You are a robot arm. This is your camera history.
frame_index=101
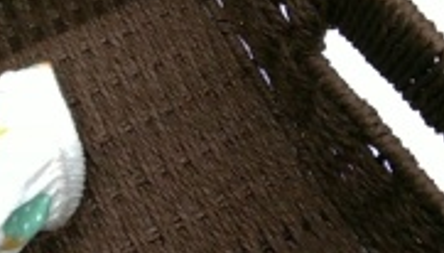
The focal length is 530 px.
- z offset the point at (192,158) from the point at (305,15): 6.1 cm
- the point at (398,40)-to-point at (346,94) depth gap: 4.1 cm
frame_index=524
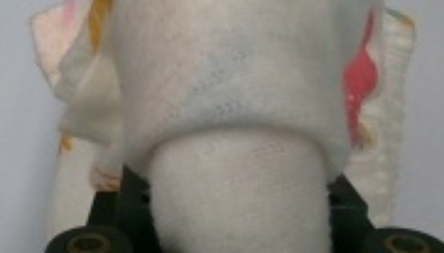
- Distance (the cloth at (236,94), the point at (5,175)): 23.8 cm
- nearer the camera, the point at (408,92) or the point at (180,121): the point at (180,121)
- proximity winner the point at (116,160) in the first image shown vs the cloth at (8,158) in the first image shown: the cloth at (8,158) in the first image shown
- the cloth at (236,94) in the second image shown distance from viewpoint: 7.5 cm
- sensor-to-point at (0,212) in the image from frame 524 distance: 27.4 cm
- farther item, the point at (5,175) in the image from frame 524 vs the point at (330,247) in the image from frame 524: the point at (5,175) in the image from frame 524
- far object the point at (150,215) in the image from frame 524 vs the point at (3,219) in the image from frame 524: the point at (3,219) in the image from frame 524
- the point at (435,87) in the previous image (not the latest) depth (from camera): 14.8 cm
